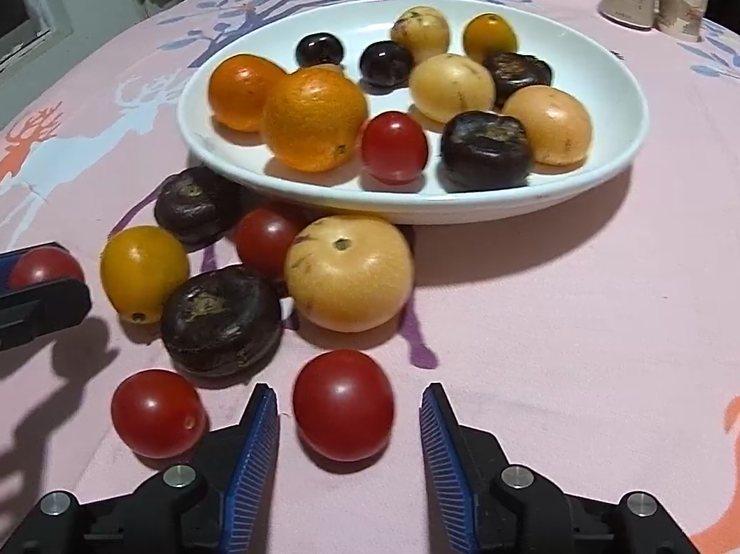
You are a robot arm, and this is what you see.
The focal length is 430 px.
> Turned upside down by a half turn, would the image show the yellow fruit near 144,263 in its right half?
Yes
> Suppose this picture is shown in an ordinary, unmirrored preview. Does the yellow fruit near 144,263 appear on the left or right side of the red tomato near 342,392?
Left
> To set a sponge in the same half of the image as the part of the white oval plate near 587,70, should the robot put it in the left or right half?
Right
